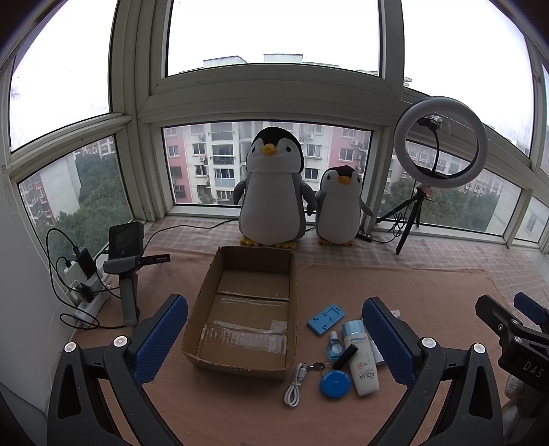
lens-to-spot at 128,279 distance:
0.352 metres
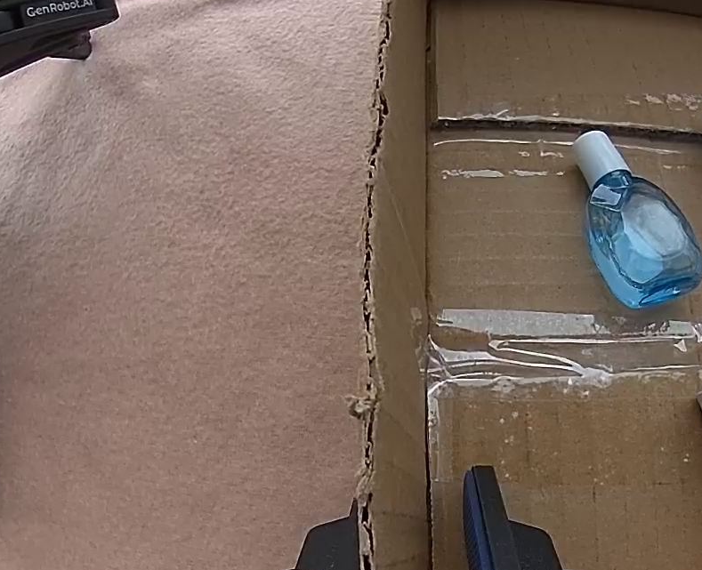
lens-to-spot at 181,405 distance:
0.155 metres
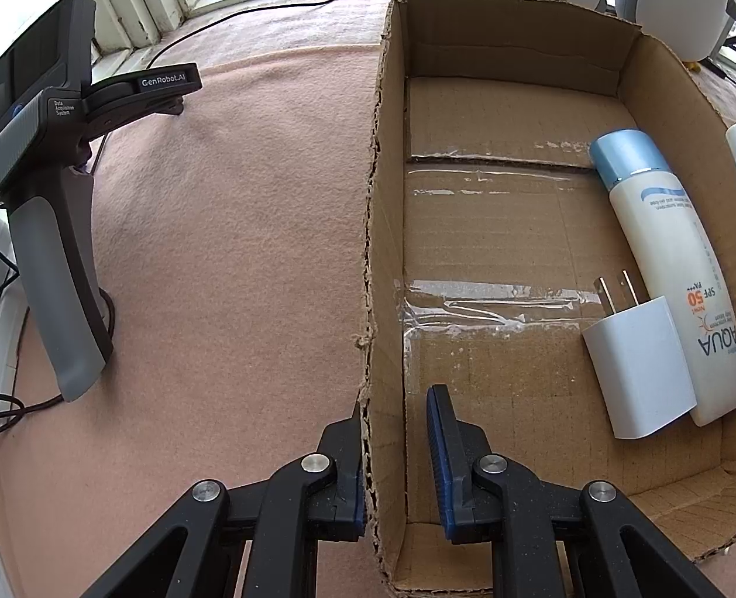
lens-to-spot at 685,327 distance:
0.102 metres
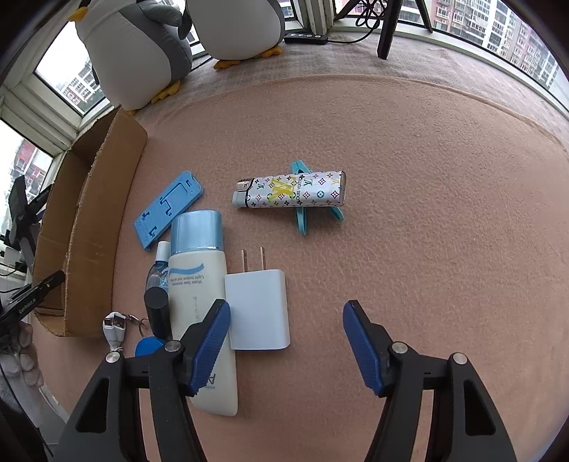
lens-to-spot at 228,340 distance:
0.124 metres
